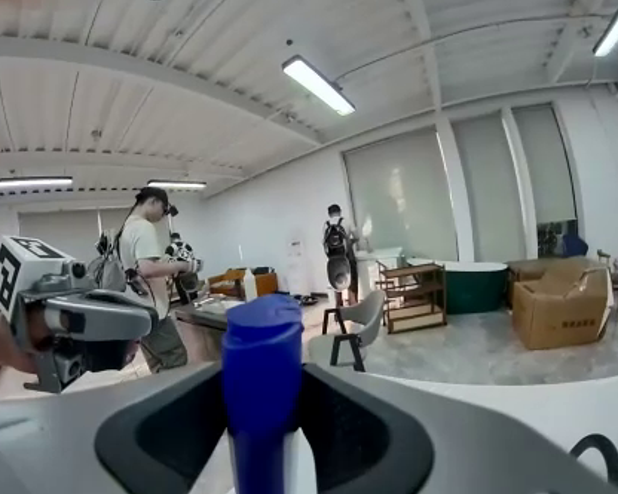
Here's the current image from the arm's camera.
Measured from the camera, the point at (131,114) is 6 feet away.
In this image, the depth of the point at (137,100) is roughly 6 feet.
Between the point at (373,114) and the point at (131,114), the distance is 11 feet.
In camera coordinates, the point at (373,103) has a depth of 9 feet.
Measured from the camera, the point at (357,189) is 12 feet away.
In this image, the depth of the point at (257,218) is roughly 16 feet.
The range from the camera to the point at (373,114) is 10 feet.
